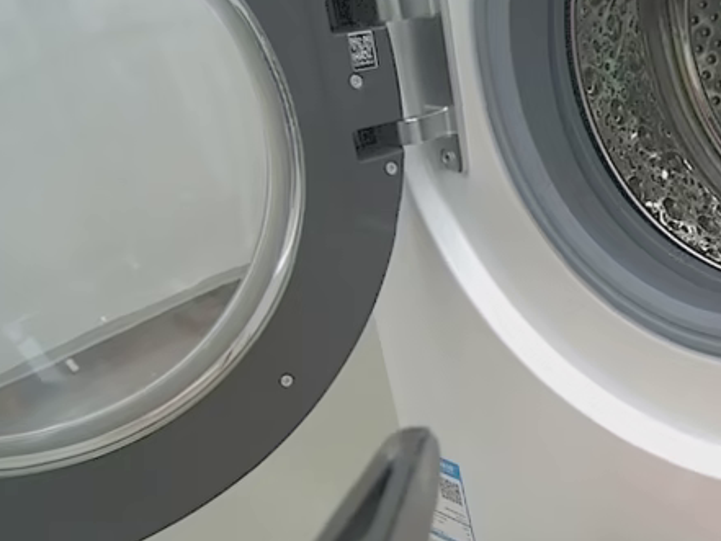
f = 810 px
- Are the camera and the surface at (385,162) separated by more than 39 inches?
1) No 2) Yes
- 1
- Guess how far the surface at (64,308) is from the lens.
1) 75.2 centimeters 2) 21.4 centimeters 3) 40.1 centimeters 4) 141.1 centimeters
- 3
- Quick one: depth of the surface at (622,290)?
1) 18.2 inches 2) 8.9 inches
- 1
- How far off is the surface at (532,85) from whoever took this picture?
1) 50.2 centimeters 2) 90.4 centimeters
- 1
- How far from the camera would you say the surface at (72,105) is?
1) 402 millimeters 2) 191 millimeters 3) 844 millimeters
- 1
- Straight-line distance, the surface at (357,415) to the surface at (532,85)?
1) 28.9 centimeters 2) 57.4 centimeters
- 2
